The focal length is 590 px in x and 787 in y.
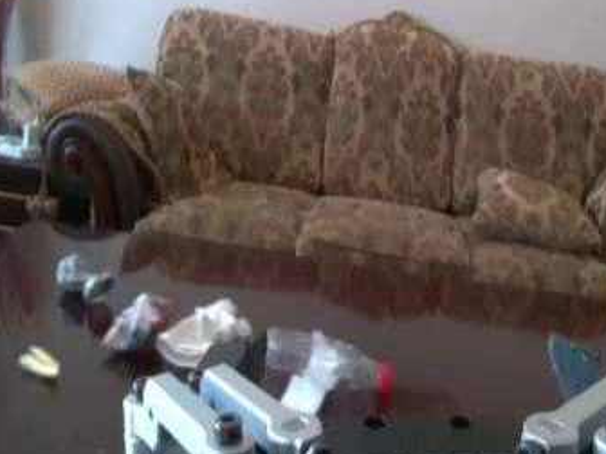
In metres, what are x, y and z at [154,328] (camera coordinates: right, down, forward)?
(-0.254, 0.129, 1.076)

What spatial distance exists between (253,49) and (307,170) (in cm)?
45.9

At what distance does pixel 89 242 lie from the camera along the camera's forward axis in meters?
1.528

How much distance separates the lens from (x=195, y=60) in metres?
2.549

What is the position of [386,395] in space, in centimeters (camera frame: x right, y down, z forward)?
(14.5, 21.0, 99.3)

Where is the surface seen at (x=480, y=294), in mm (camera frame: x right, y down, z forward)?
(453, 127, 1453)

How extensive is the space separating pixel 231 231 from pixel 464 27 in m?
1.410

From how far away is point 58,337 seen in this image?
1081 mm

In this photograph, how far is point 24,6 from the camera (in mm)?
2951

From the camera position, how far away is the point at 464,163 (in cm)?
241.6

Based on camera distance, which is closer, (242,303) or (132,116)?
(242,303)

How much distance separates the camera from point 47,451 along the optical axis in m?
0.820

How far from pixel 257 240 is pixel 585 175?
1401 millimetres

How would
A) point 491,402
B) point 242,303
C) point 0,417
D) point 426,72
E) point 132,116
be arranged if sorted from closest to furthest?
point 0,417, point 491,402, point 242,303, point 132,116, point 426,72

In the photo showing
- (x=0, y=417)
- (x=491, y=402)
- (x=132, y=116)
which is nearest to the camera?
(x=0, y=417)

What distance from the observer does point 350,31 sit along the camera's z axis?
2526 mm

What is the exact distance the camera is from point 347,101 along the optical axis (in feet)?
8.162

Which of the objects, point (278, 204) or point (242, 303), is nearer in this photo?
point (242, 303)

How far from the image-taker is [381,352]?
1131 mm

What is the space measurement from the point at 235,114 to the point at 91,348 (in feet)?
5.127

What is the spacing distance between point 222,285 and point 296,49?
1365 millimetres

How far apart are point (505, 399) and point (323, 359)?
325 millimetres

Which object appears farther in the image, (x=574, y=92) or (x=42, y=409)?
(x=574, y=92)
